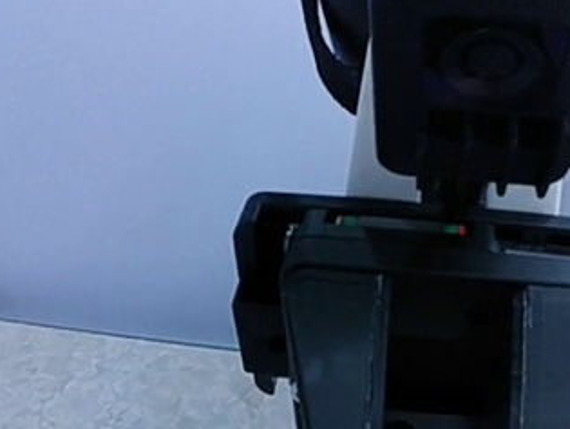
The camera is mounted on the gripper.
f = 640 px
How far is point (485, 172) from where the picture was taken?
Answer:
Approx. 10.7 cm.
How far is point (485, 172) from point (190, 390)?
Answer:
Approx. 55.6 cm.
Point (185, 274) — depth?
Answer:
Approx. 75.3 cm.
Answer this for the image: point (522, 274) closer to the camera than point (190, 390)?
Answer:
Yes.
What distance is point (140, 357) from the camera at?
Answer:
Approx. 67.2 cm.
